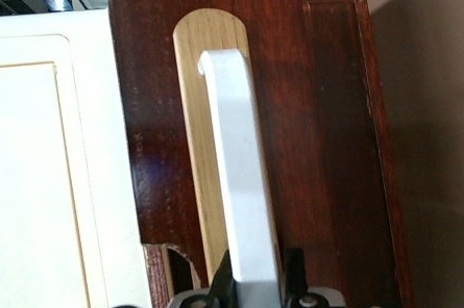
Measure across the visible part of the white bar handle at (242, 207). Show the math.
Physical size ≈ 1.5 cm
Endpoints: (224, 210), (270, 203)
Apparent size = sqrt((270 - 224)^2 + (210 - 203)^2) = 47 px
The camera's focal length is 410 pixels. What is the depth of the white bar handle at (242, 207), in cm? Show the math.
Depth = focal length * physical size / apparent size = 410 * 1.5 / 47 = 13.1 cm
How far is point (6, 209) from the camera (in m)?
0.274
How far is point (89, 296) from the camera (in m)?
0.285
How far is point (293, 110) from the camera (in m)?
0.166
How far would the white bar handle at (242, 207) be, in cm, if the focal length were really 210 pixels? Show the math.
Depth = focal length * physical size / apparent size = 210 * 1.5 / 47 = 6.7 cm
